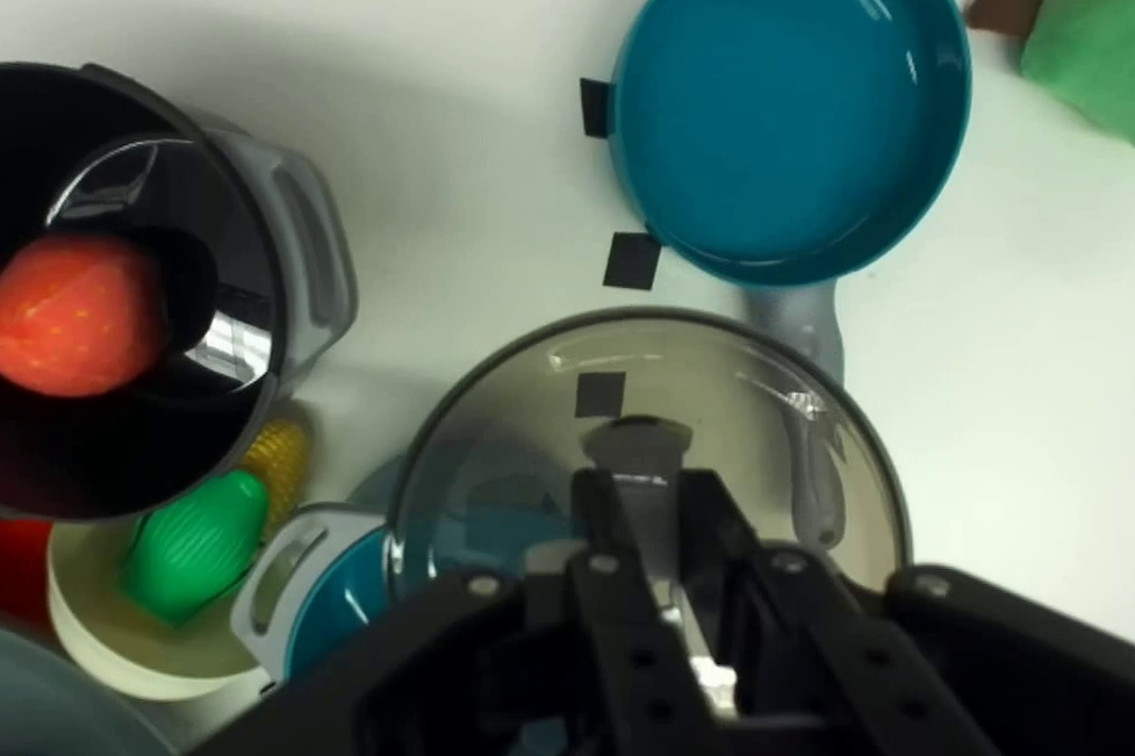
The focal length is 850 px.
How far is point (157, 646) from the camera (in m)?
0.265
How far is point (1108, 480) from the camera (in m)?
0.337
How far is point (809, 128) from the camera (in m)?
0.291
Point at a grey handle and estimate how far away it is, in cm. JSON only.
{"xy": [328, 526], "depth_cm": 23.2}
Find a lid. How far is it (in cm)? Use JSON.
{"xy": [756, 422], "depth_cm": 17.9}
